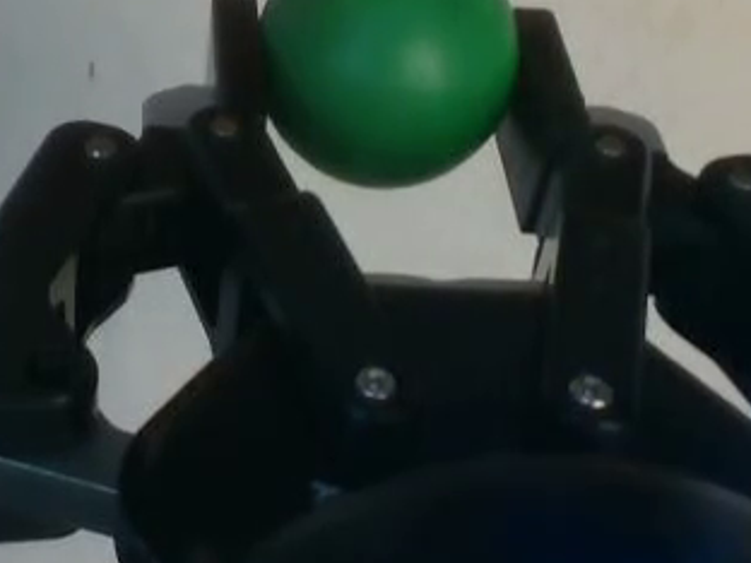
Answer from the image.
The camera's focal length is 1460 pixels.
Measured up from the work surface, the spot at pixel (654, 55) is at 0.0 cm.
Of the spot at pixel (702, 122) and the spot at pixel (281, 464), the spot at pixel (702, 122) is lower.
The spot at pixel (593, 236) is 26.1 cm above the work surface.
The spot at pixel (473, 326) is 26.9 cm above the work surface.
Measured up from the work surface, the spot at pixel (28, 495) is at 27.3 cm.
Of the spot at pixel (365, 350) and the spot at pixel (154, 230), the spot at pixel (154, 230) is lower.
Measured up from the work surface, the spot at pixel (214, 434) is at 28.0 cm.
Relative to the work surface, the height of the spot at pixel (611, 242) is 26.3 cm.
